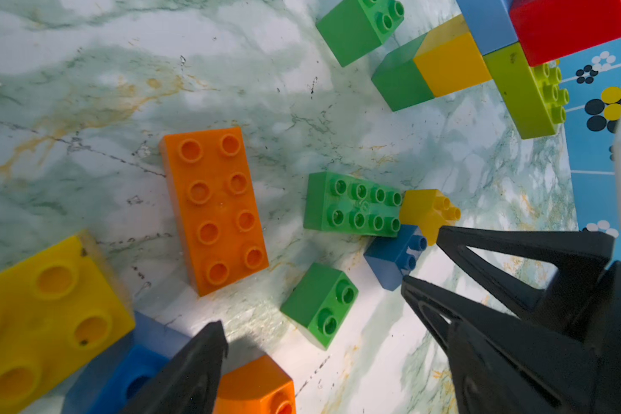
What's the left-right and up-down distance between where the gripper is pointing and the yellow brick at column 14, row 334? Move the gripper 0.08m left and 0.02m up.
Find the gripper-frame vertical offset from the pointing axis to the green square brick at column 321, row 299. It's 0.03m down in the gripper's frame.
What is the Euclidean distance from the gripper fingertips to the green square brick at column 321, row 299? It measures 0.05m.
